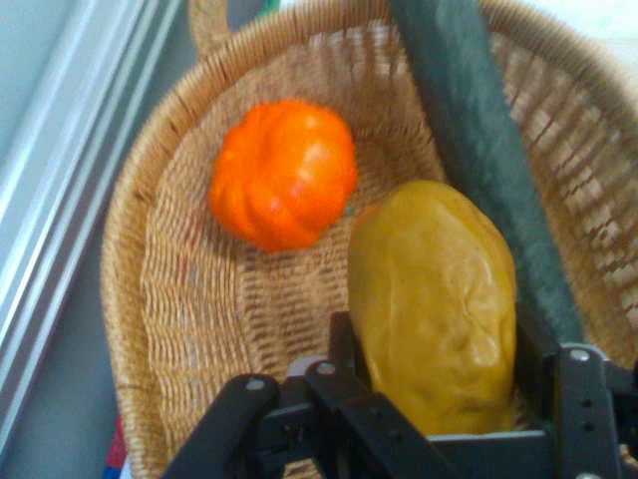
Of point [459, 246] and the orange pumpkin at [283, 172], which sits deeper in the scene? the orange pumpkin at [283, 172]
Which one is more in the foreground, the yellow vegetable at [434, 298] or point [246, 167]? the yellow vegetable at [434, 298]
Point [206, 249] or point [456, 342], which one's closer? point [456, 342]
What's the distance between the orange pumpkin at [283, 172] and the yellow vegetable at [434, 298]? 6.0 inches
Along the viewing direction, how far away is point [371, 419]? 4.3 inches
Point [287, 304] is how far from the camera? 13.1 inches
